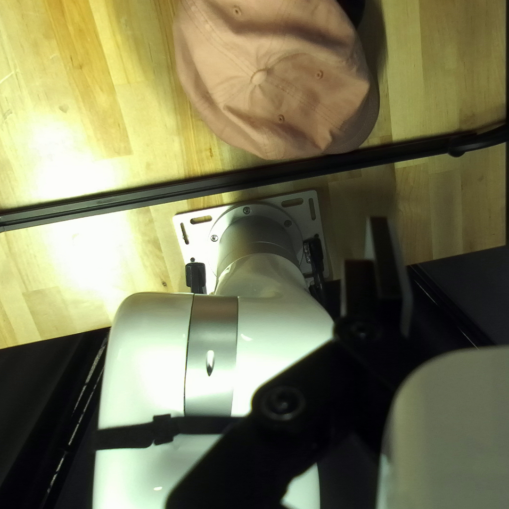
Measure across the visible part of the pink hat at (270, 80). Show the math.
True size ≈ 18.4 cm
Endpoints: (179, 80), (369, 80)
Size in pixels = 369 - 179 = 190 px
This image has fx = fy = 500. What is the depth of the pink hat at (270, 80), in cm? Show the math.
Depth = focal length × true size / size in pixels = 500 × 18.4 / 190 = 48.4 cm
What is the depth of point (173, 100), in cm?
59.2
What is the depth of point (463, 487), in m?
0.06
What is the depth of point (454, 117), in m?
0.66
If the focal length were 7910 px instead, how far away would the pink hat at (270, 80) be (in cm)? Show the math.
Depth = focal length × true size / size in pixels = 7910 × 18.4 / 190 = 766.0 cm
